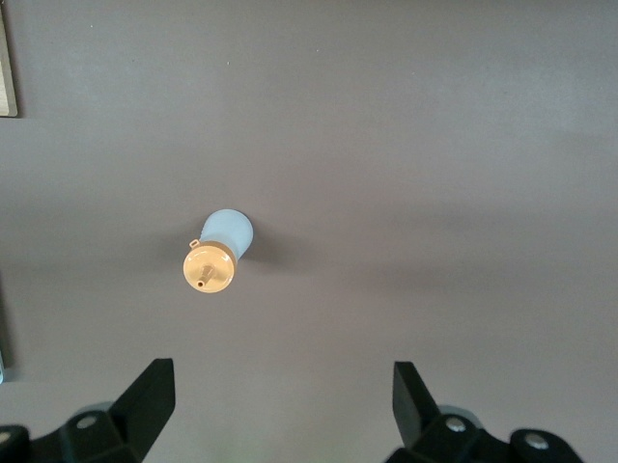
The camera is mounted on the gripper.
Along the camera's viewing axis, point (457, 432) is 100 mm out.
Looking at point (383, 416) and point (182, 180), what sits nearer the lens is point (182, 180).
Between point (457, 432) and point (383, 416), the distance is 600 mm.
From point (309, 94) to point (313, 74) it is 25 mm.
